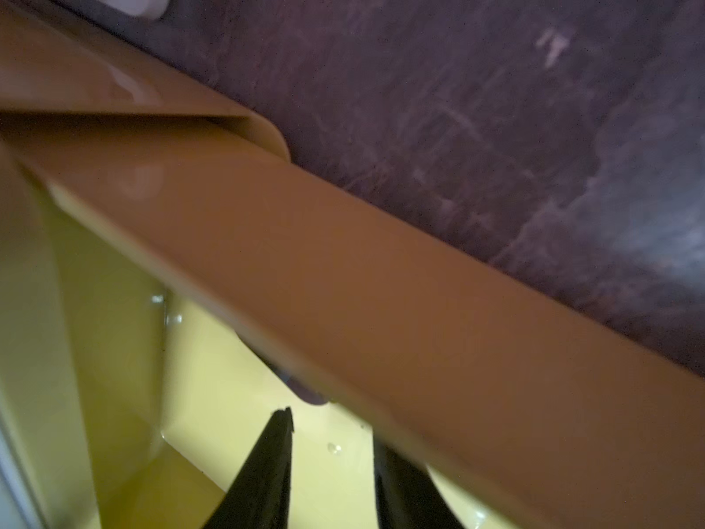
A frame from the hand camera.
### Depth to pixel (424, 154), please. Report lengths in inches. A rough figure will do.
3 inches.

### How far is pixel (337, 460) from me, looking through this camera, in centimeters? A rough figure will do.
13 centimeters.

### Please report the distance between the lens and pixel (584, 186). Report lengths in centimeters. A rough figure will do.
7 centimeters.

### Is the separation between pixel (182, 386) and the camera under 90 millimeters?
No.

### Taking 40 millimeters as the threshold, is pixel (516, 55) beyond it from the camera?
Yes.

